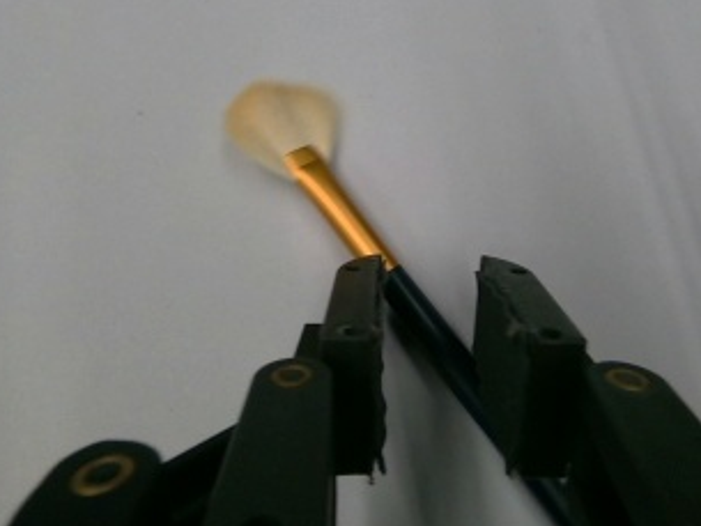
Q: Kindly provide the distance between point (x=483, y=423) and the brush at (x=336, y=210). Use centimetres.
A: 5.6 centimetres
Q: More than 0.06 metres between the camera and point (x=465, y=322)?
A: Yes
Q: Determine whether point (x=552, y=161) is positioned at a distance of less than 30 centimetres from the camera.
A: Yes
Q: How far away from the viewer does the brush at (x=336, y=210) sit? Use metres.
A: 0.114 metres
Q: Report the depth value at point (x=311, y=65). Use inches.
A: 5.0 inches
